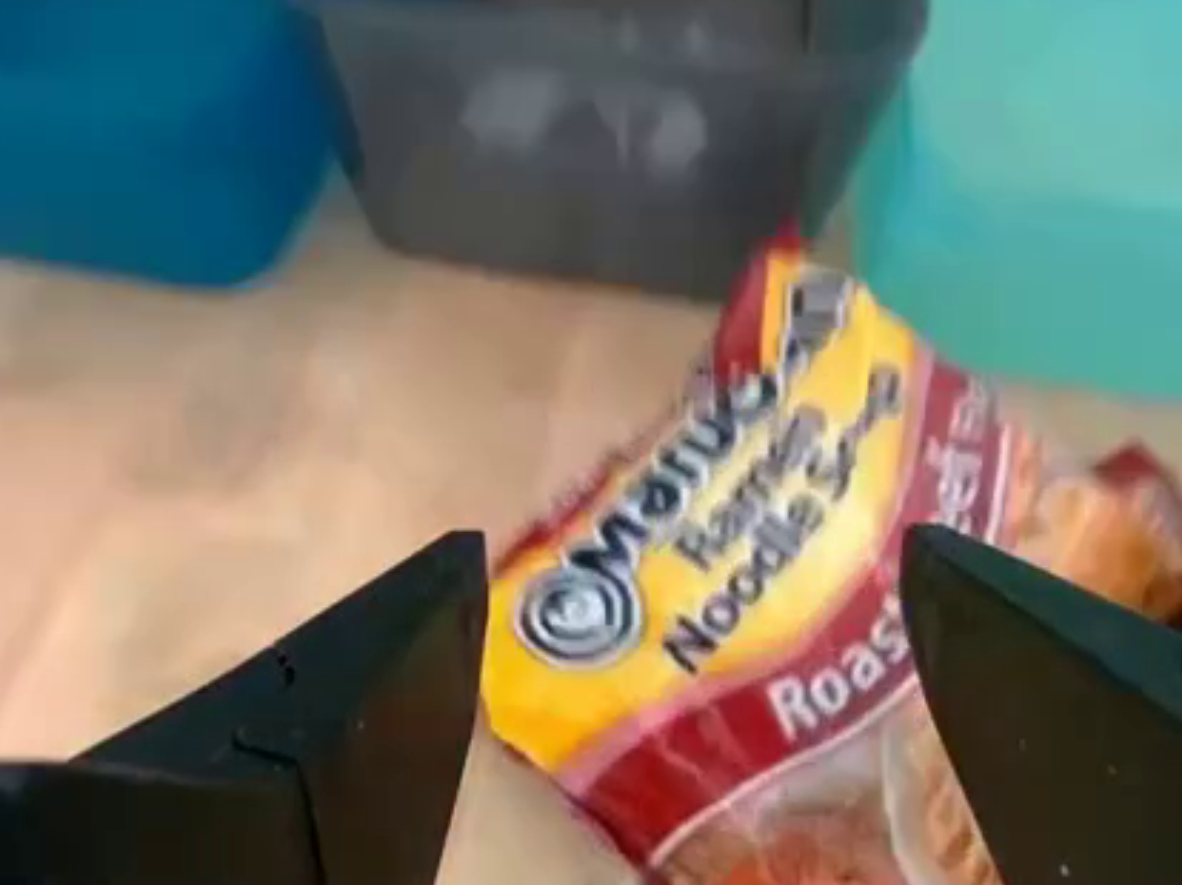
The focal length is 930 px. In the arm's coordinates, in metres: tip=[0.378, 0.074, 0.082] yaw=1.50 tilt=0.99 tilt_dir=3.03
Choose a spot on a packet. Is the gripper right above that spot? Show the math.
Packet: pixel (743, 566)
Spot straight below the gripper: (645, 702)
Gap right in the image ≈ 0.017 m
Gap up in the image ≈ 0.021 m
Image right, in the arm's axes = (cos(yaw), sin(yaw)) = (cos(1.50), sin(1.50)) = (0.071, 0.997)
Image up, in the arm's axes = (-sin(yaw), cos(yaw)) = (-0.997, 0.071)
Move = gap right × image right + gap up × image up = 0.017 × (0.071, 0.997) + 0.021 × (-0.997, 0.071) = (-0.020, 0.018) m
New position = tip + move = (0.378, 0.074) + (-0.020, 0.018) = (0.358, 0.092) m
Length of the move = √((-0.020)² + 0.018²) = 0.027 m
Lined up (within 0.02 m)? 0.027 ≥ 0.02, so no
